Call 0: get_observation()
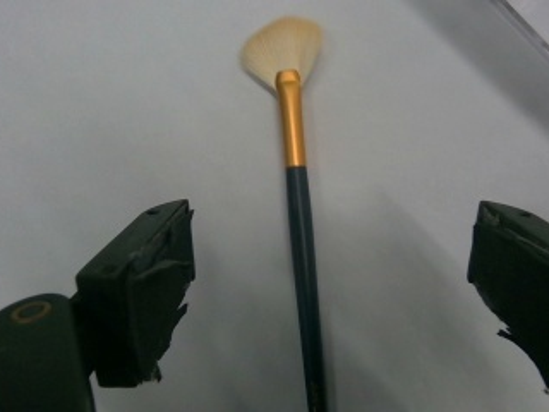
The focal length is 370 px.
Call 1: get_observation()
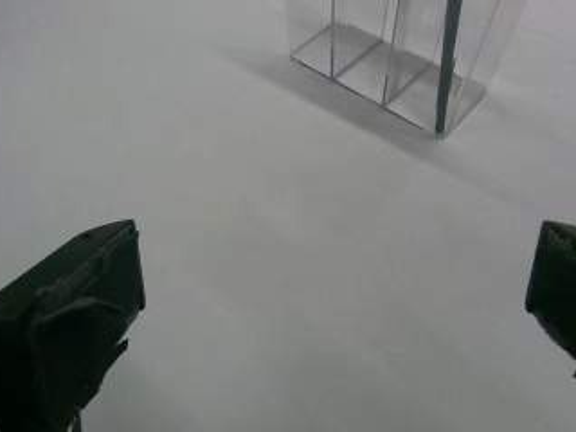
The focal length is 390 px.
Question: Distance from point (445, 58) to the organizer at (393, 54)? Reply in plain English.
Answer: Just about 3.1cm.

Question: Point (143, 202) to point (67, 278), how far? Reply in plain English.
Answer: Approximately 16.8cm.

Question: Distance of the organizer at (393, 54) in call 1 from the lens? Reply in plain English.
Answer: Maybe 21.0cm.

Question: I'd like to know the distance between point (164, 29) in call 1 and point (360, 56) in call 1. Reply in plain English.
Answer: 17.3cm or so.

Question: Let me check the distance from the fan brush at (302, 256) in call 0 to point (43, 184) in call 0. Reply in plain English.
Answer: Straight line: 10.3cm.

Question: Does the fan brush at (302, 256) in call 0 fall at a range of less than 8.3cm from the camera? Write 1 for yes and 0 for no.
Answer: 0

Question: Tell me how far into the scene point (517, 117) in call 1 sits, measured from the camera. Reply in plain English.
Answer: Point (517, 117) in call 1 sits about 23.6cm away.

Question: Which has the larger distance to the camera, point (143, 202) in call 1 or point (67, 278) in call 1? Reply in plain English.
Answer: I'd go with point (143, 202) in call 1.

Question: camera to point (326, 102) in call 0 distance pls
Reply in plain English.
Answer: 13.7cm from the camera.

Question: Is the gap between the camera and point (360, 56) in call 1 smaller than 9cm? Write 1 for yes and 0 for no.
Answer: 0

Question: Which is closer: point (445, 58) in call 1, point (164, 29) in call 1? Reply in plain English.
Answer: The nearer one is point (445, 58) in call 1.

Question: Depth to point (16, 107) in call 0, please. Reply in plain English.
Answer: Somewhere near 15.2cm.

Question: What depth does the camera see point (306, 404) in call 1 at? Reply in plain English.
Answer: Looks like 16.5cm.

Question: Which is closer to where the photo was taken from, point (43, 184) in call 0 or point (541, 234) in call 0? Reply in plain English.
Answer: Point (541, 234) in call 0 is in front.

